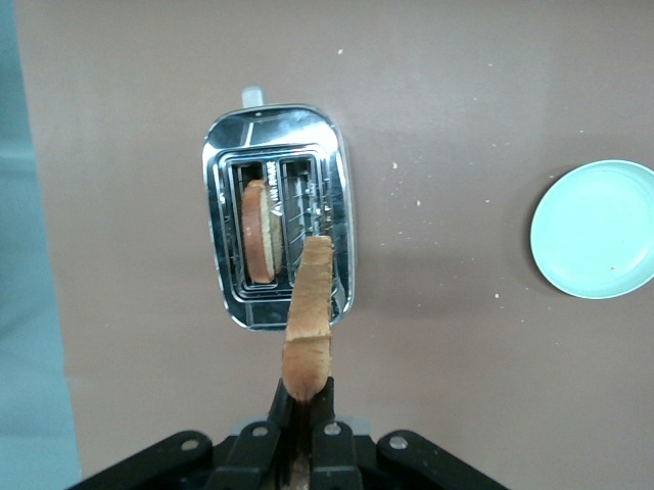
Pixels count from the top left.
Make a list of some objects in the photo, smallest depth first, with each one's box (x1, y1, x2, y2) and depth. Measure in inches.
- silver metal toaster: [202, 87, 356, 331]; 16.0 in
- turquoise plate: [530, 160, 654, 299]; 22.4 in

